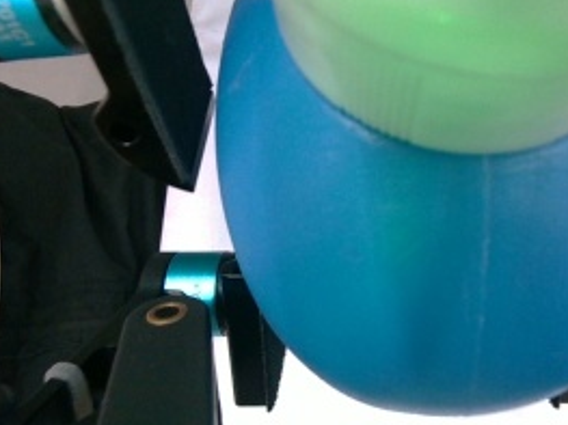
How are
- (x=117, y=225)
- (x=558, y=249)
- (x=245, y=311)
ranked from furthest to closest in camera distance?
(x=117, y=225) > (x=245, y=311) > (x=558, y=249)

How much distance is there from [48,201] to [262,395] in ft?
1.078

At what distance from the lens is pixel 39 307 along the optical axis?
0.351m

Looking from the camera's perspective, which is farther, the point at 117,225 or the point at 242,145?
the point at 117,225

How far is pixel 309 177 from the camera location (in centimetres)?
5.6

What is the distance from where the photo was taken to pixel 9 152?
37.5 centimetres

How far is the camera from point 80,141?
15.93 inches

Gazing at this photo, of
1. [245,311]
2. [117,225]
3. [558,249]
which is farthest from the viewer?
[117,225]

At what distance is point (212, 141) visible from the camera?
384mm

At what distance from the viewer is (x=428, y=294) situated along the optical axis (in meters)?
0.056

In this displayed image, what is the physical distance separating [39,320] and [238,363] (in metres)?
0.306

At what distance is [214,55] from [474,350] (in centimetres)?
39.2

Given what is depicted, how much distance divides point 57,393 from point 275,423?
0.271 meters

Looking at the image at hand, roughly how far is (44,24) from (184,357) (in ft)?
0.144

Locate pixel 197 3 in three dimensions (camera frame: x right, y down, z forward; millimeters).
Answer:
(-77, -190, 433)

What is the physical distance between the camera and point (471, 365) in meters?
0.060

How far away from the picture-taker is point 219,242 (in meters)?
0.357

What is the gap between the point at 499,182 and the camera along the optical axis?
0.166ft

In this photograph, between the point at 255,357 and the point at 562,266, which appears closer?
the point at 562,266

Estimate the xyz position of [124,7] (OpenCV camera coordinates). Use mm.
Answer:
(-18, -24, 56)

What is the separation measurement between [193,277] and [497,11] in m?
0.066

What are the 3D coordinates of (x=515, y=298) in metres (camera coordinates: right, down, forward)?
(0.029, 0.011, 0.055)

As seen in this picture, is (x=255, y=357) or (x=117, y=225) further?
(x=117, y=225)
